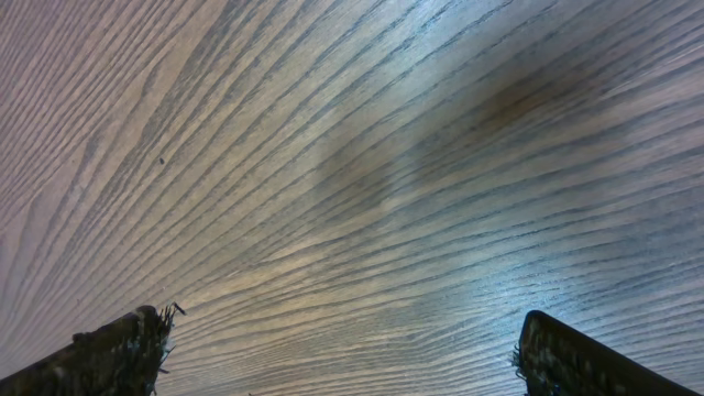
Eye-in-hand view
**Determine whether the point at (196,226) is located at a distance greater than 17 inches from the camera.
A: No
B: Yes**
A

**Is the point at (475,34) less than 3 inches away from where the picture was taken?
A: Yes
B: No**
B

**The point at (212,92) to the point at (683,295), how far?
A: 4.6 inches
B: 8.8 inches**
B

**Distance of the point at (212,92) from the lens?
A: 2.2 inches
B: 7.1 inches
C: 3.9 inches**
B

